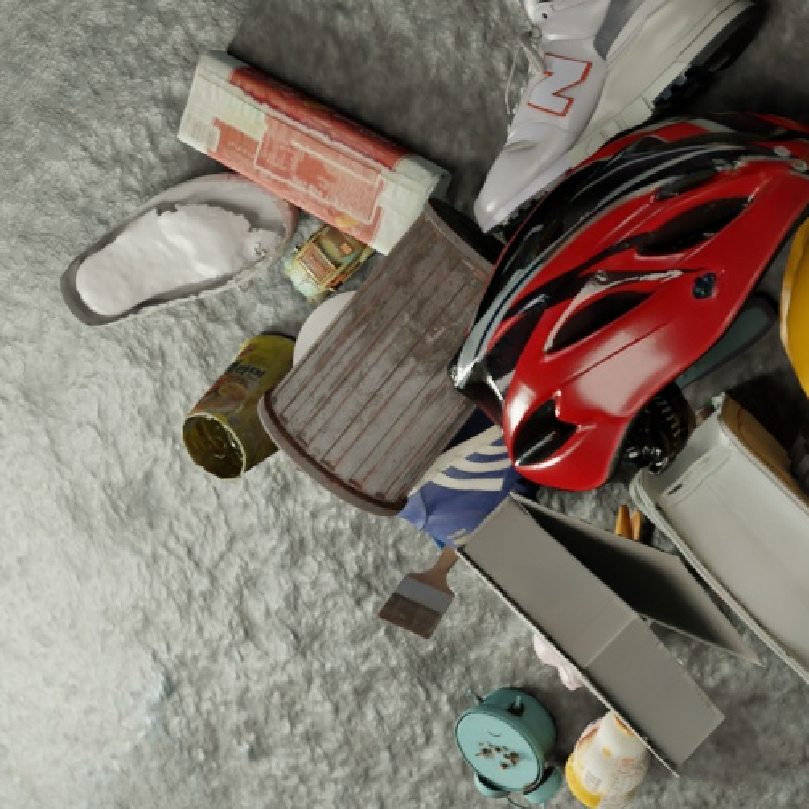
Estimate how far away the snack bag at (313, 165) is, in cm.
111.9
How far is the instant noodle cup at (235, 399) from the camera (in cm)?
125.3
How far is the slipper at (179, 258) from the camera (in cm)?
122.8
